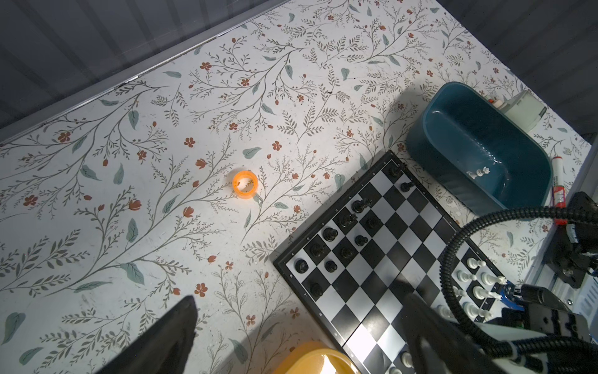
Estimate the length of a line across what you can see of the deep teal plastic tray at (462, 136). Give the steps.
Actual span ≈ 17.1 cm
Edge pixels: (452, 193), (512, 122)
Span in pixels = √((512 - 452)² + (193 - 122)²) = 93 px
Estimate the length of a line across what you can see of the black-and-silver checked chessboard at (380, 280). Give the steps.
Actual span ≈ 27.7 cm
Edge pixels: (327, 331), (449, 215)
Span in pixels = √((449 - 327)² + (331 - 215)²) = 168 px
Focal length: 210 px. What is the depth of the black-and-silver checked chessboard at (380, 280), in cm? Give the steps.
Depth = focal length × actual span / span in pixels = 210 × 27.7 / 168 = 34.6 cm
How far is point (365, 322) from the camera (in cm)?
30.0
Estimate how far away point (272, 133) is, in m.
0.374
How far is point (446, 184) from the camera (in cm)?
38.7
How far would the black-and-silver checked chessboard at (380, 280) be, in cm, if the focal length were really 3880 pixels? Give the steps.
Depth = focal length × actual span / span in pixels = 3880 × 27.7 / 168 = 639.7 cm
